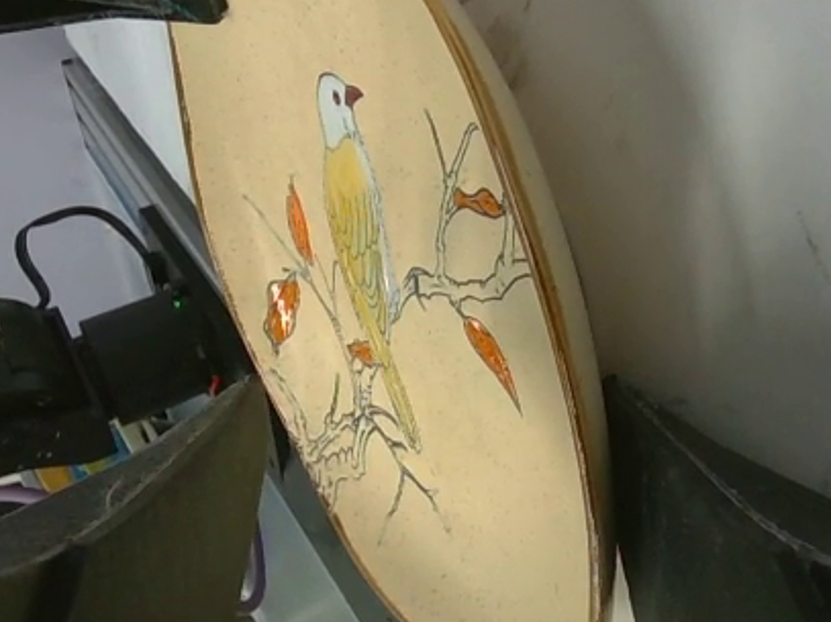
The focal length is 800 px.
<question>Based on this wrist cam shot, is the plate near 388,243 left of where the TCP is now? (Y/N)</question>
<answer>Y</answer>
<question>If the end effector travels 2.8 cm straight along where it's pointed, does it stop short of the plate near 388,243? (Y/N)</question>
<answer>Y</answer>
